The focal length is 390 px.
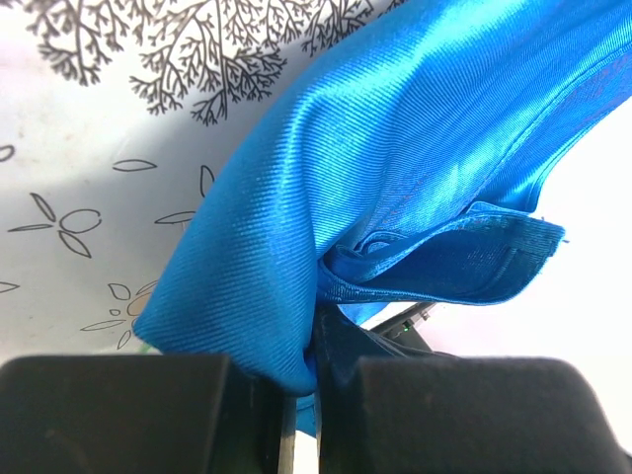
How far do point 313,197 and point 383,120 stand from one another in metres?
0.02

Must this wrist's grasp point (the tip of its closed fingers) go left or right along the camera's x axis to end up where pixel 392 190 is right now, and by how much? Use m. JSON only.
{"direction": "right", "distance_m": 0.029}

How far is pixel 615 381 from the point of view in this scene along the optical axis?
1.847 ft

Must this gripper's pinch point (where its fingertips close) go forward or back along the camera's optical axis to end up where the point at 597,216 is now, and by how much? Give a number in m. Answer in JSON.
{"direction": "forward", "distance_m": 0.390}

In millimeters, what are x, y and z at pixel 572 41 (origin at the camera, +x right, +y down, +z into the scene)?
(93, -70, 134)

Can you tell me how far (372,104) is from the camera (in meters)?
0.08

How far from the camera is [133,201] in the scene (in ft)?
0.25

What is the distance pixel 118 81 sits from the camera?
0.06m

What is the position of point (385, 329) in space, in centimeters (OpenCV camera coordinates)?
(9.3, 10.7, 46.5)

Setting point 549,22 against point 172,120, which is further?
point 549,22

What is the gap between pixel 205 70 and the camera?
2.45 inches

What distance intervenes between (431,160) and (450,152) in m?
0.01

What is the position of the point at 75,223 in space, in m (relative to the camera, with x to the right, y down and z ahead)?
(-0.043, -0.003, 0.071)

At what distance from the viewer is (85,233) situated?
0.242ft

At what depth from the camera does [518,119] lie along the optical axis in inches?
6.35

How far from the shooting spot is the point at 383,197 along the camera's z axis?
0.404 feet

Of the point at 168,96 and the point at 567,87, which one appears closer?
the point at 168,96

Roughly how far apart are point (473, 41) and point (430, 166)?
0.05 metres

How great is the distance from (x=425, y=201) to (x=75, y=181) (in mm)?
123

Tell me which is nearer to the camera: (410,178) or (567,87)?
(410,178)

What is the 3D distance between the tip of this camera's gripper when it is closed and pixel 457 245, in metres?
0.08

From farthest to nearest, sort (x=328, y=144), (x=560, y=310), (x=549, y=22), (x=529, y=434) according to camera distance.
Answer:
(x=560, y=310) → (x=549, y=22) → (x=328, y=144) → (x=529, y=434)

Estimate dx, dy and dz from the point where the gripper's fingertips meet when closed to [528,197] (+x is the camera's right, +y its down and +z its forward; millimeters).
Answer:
(150, -47, 109)

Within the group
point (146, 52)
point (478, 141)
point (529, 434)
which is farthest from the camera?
point (478, 141)

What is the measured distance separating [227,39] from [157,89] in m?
0.01

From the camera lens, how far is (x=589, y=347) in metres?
0.58

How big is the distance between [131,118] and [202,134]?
0.01 meters
